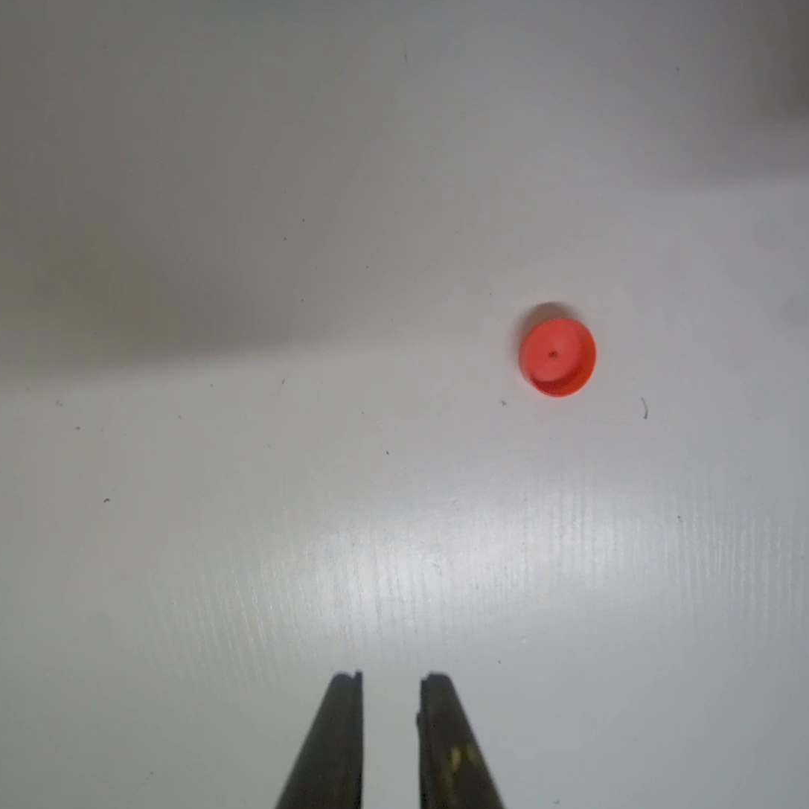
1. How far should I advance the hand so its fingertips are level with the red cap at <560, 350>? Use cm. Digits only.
11.1
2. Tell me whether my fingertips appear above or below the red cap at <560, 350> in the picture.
below
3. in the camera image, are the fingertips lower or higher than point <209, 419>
lower
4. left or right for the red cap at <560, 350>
right
